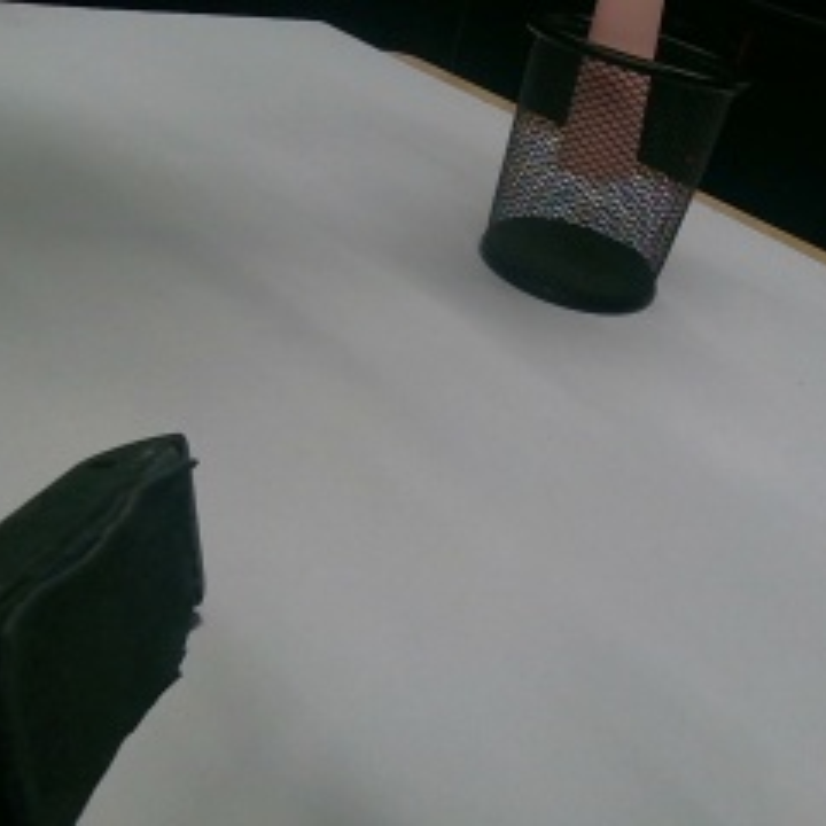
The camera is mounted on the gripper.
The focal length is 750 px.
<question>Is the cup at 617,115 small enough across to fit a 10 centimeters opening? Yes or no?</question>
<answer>yes</answer>
